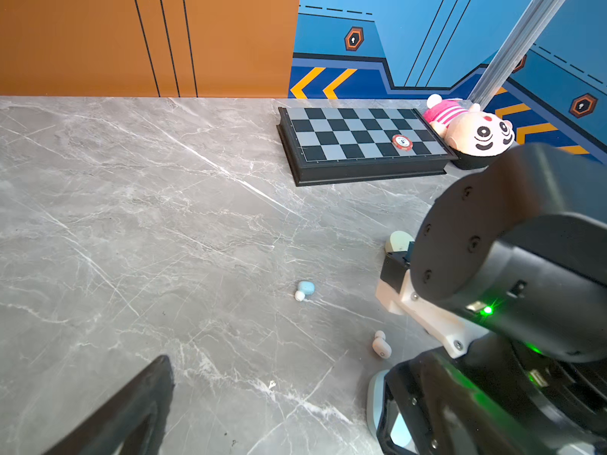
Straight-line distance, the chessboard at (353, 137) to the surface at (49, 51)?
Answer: 53.2 cm
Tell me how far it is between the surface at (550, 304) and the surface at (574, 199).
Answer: 3.4 cm
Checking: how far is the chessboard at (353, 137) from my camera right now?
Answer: 46.5 cm
